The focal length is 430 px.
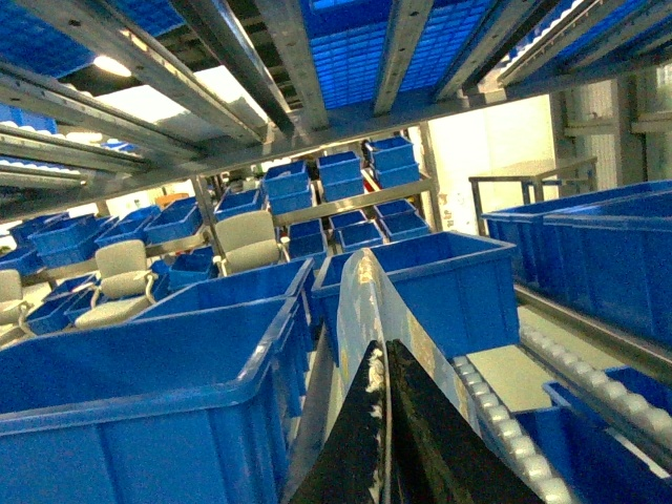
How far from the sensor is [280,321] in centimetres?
54.8

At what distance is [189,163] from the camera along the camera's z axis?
99.4 centimetres

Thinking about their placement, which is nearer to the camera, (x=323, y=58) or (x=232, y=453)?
(x=232, y=453)

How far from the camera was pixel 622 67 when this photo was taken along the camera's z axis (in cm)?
100.2

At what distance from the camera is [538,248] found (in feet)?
2.791

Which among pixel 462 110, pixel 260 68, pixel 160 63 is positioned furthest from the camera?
pixel 462 110

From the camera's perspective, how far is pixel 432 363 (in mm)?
144

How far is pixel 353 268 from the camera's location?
14.6 cm

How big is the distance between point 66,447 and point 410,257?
2.816 feet

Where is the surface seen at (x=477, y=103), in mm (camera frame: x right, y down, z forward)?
(308, -367, 996)

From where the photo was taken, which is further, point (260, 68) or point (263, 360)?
point (260, 68)

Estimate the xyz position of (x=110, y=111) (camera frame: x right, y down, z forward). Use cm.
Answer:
(-35.1, -21.9, 62.6)

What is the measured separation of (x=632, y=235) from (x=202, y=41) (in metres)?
0.595

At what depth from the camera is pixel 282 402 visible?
48.5 cm

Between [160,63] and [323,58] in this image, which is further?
[323,58]

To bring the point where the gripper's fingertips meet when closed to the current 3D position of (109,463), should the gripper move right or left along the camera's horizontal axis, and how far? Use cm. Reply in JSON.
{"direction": "left", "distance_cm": 22.2}

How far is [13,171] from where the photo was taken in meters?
0.820

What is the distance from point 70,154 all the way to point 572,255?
35.58 inches

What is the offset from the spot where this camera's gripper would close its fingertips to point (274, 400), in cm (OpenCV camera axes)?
(-8.5, 12.8, 34.7)

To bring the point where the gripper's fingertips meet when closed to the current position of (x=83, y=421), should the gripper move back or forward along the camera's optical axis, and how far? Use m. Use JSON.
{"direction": "forward", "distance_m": 0.255}

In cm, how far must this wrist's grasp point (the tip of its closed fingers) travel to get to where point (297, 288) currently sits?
68.1

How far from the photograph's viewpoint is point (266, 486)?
1.328 ft

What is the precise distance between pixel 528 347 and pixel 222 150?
77.6 cm

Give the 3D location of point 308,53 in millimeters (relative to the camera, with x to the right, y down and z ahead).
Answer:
(-49, -263, 538)

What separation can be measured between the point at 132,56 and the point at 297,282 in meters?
0.466

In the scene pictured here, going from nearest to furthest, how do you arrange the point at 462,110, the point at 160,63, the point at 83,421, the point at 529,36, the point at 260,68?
the point at 83,421 → the point at 160,63 → the point at 260,68 → the point at 529,36 → the point at 462,110

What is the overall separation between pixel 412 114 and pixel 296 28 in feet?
1.890
